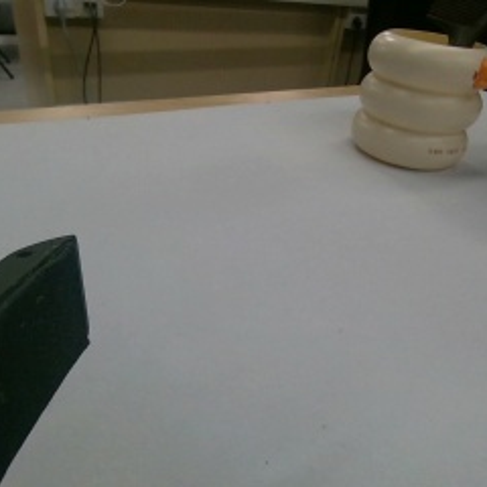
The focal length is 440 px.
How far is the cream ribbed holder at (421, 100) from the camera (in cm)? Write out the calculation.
Physical size ≈ 9.6 cm
Edge pixels: (362, 88), (479, 112)
Size in pixels = sqrt((479 - 362)^2 + (112 - 88)^2) = 119 px
Distance = focal length * physical size / size in pixels = 440 * 9.6 / 119 = 35.5 cm
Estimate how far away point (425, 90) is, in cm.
34.4
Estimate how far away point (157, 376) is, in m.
0.175
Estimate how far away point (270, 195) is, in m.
0.314
